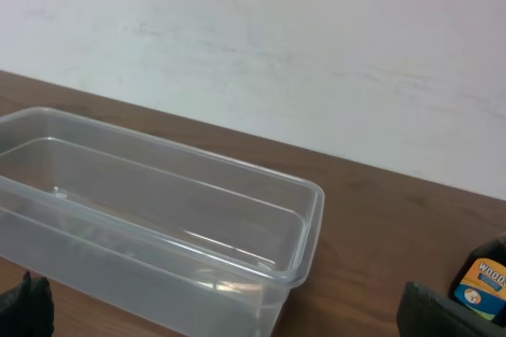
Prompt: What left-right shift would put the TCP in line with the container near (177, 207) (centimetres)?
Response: Left: 5.3 cm

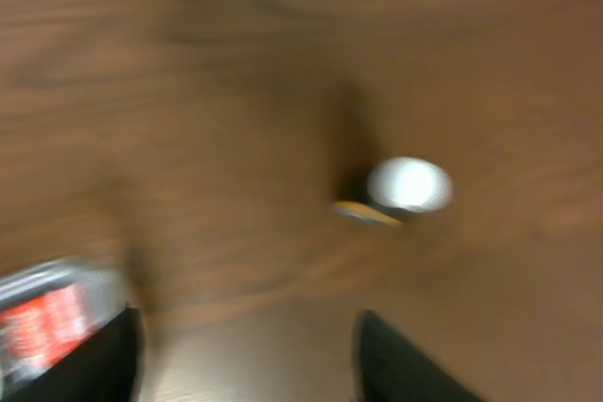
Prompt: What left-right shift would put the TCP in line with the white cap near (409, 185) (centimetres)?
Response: Right: 9.7 cm

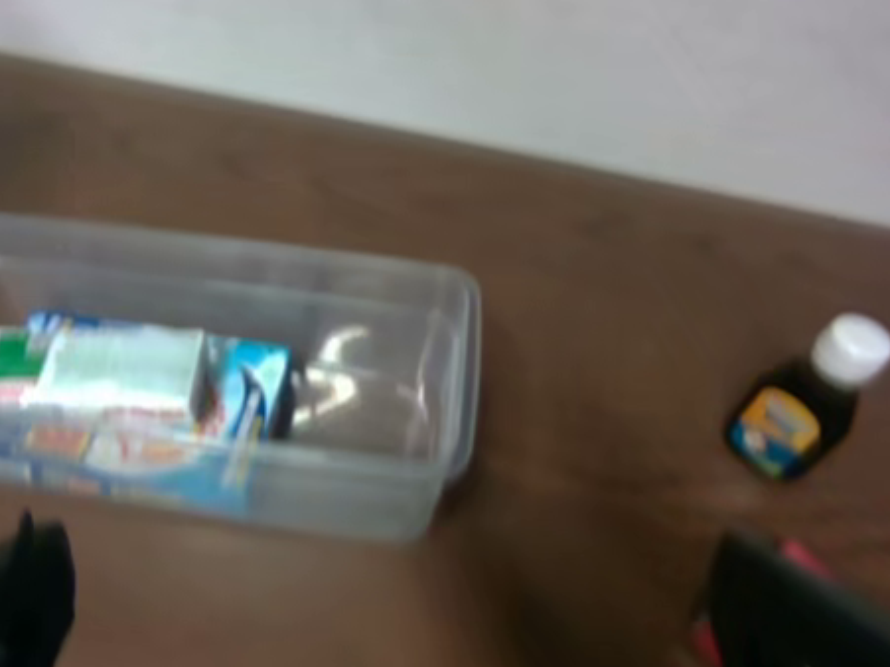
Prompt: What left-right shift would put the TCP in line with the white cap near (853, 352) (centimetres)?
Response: Right: 22.4 cm

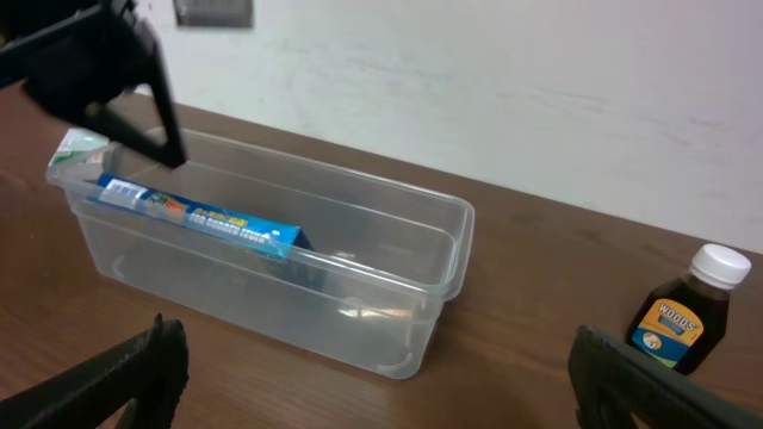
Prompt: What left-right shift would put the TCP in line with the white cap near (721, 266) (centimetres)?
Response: Right: 23.8 cm

